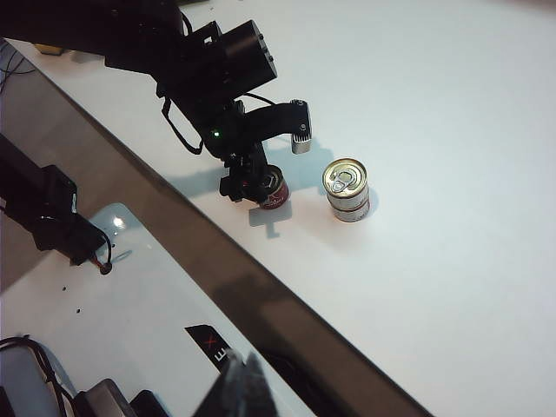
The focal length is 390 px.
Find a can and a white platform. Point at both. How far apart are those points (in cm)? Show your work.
Can: at (344, 175), depth: about 48.1 cm
White platform: at (126, 336), depth: about 52.9 cm
Gap across the image: about 35.3 cm
Depth gap = 52.9 - 48.1 = 4.8 cm
Distance = sqrt(gap across the image^2 + depth gap^2) = sqrt(35.3^2 + 4.8^2) = 35.6 cm
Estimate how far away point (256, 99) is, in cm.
68.8
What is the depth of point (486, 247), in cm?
46.8
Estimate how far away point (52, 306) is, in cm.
58.3
